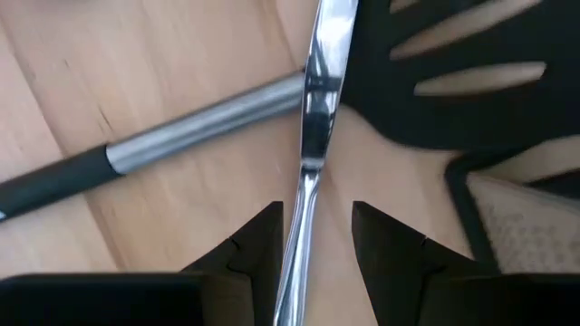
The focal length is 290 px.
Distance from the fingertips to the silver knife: 0.077 meters.
